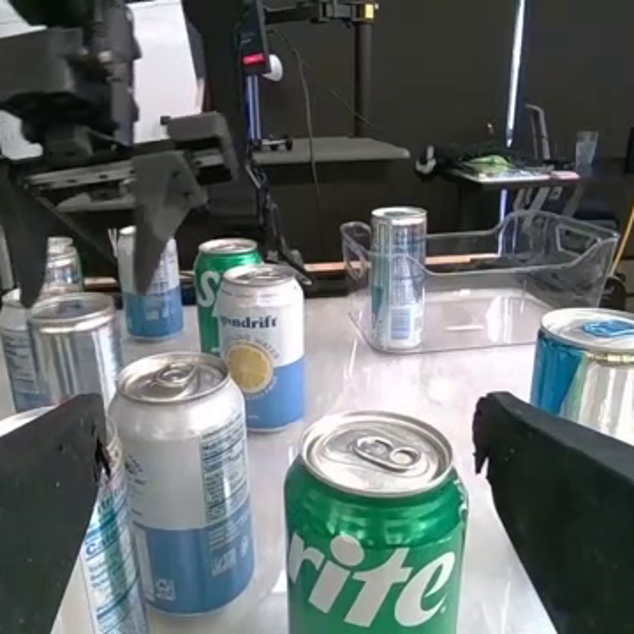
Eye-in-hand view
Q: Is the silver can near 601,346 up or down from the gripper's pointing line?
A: down
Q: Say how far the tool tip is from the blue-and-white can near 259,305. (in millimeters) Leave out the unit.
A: 299
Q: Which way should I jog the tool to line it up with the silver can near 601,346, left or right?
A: right
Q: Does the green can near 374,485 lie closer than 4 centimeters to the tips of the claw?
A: nope
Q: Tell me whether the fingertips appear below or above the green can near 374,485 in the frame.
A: above
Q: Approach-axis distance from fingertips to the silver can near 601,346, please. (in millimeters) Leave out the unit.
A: 146
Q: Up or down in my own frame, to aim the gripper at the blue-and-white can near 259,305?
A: down
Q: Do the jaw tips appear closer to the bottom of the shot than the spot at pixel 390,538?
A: nope
